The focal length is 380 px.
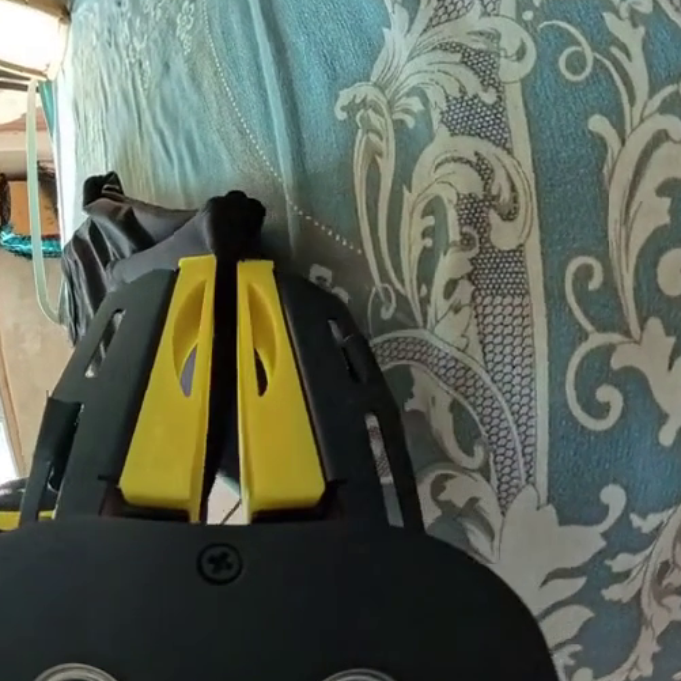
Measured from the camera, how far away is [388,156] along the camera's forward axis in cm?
15.6

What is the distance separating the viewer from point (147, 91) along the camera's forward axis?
329 mm

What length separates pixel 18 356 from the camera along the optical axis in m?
2.65

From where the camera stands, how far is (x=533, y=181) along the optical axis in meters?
0.12

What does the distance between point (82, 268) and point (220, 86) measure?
0.56 meters

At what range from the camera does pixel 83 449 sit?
58 mm

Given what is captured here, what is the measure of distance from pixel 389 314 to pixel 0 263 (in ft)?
12.32

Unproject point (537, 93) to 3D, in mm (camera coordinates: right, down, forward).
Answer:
(72, -75, 106)

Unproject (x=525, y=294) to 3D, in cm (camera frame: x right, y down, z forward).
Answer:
(6.6, -1.3, 13.1)

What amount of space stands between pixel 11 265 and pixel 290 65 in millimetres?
3696

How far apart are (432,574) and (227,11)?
0.32 m

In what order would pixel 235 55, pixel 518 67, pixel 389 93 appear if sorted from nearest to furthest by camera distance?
pixel 518 67 → pixel 389 93 → pixel 235 55

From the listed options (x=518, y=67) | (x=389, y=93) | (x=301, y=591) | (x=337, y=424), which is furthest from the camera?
(x=389, y=93)

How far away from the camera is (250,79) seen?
0.20 metres

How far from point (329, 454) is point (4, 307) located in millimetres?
3817

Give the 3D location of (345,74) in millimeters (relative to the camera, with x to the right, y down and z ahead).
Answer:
(10, -125, 157)

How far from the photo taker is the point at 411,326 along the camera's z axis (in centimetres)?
16.8

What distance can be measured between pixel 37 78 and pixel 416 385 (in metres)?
1.48

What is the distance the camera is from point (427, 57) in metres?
0.13

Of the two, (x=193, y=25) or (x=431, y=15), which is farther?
(x=193, y=25)

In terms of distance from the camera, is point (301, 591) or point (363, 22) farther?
point (363, 22)

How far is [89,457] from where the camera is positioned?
0.06 metres
